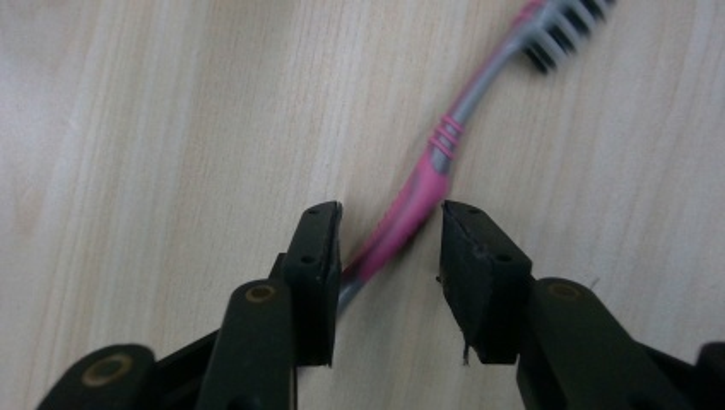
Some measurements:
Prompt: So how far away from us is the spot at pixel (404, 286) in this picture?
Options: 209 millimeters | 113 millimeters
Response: 113 millimeters

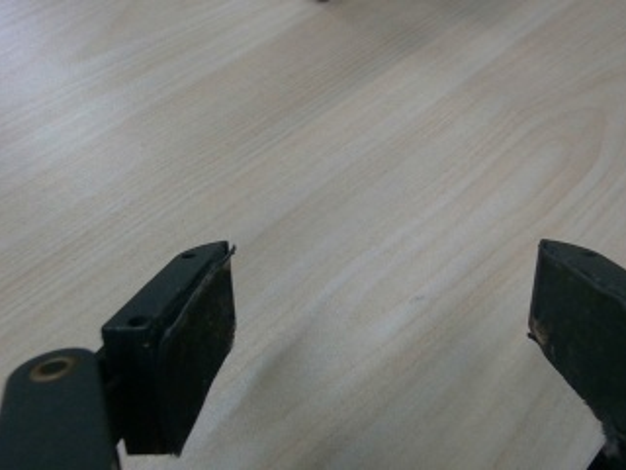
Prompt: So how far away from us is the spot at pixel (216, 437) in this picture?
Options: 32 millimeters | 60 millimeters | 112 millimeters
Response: 112 millimeters

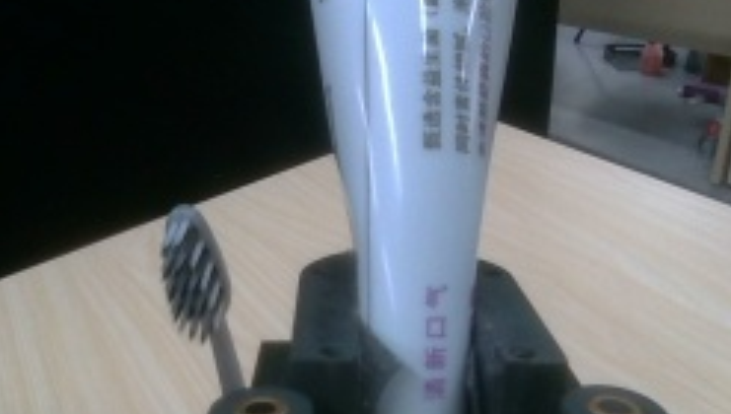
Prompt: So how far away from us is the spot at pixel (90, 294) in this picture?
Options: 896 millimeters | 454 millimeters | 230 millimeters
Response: 454 millimeters

